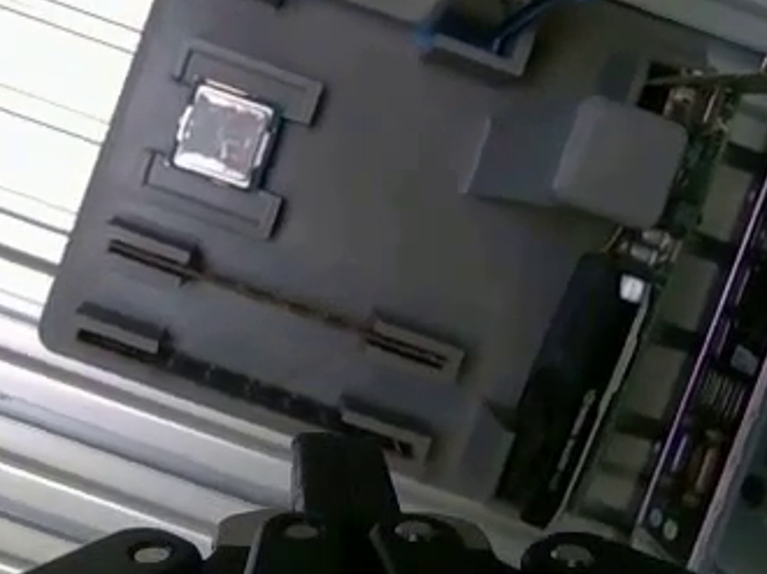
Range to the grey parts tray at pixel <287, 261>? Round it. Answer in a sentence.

Relative to the camera, the grey parts tray at pixel <287, 261> sits at a depth of 14 inches.

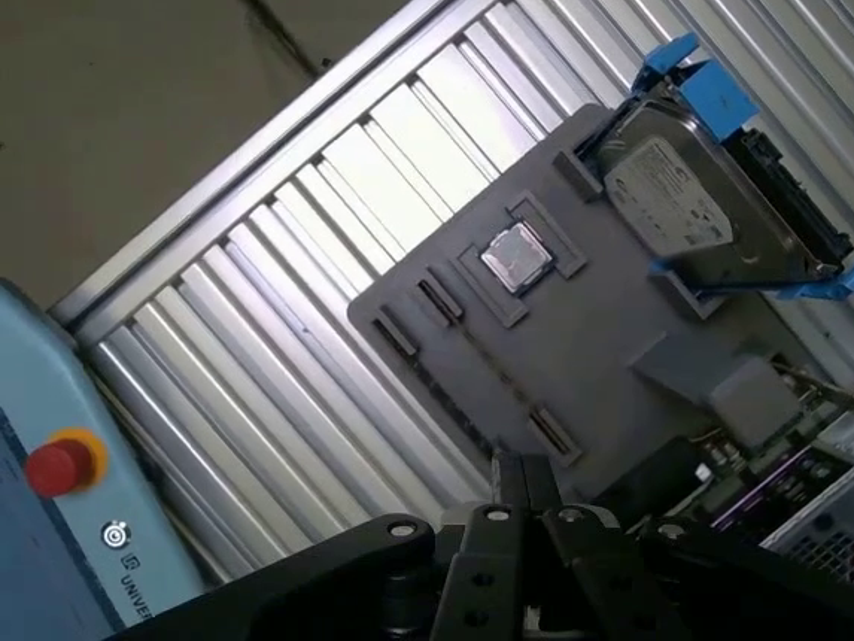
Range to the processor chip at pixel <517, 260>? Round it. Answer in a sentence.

Relative to the camera, the processor chip at pixel <517, 260> sits at a depth of 14 inches.

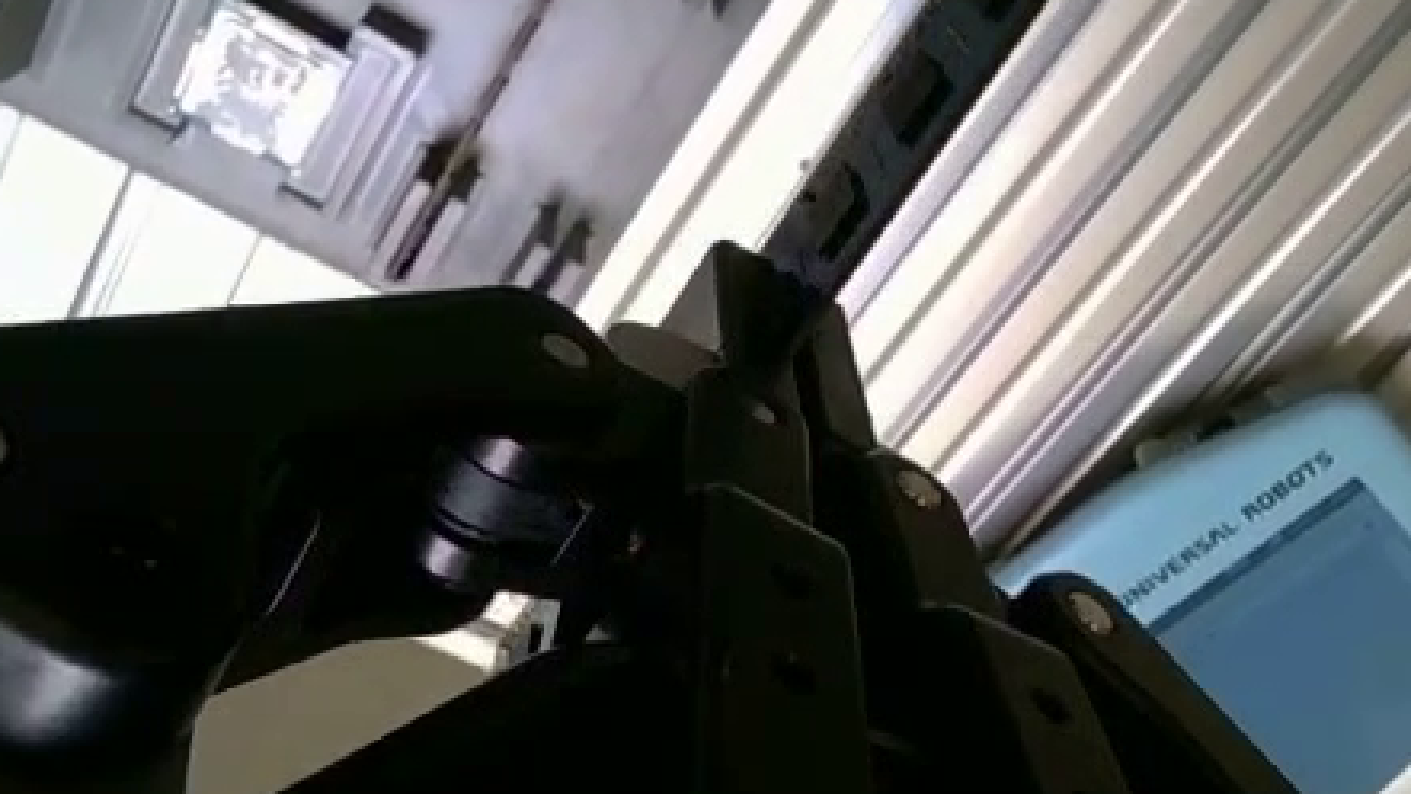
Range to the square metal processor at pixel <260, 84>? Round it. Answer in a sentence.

Relative to the camera, the square metal processor at pixel <260, 84> sits at a depth of 13 inches.

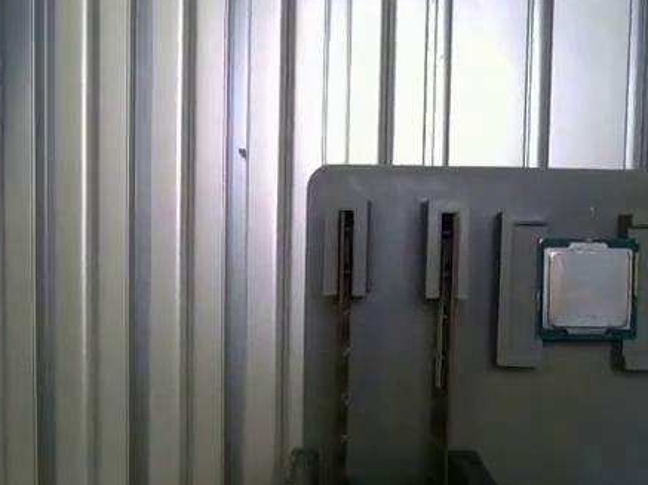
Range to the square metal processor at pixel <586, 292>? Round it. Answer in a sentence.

Relative to the camera, the square metal processor at pixel <586, 292> sits at a depth of 8 inches.

